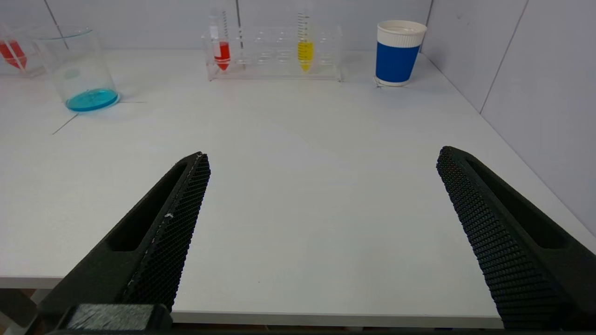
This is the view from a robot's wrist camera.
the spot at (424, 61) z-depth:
0.624 metres
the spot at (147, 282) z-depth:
0.074 metres
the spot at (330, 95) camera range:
0.495 metres
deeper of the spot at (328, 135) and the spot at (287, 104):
the spot at (287, 104)
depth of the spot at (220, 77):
0.548 metres
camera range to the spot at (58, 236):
0.268 metres
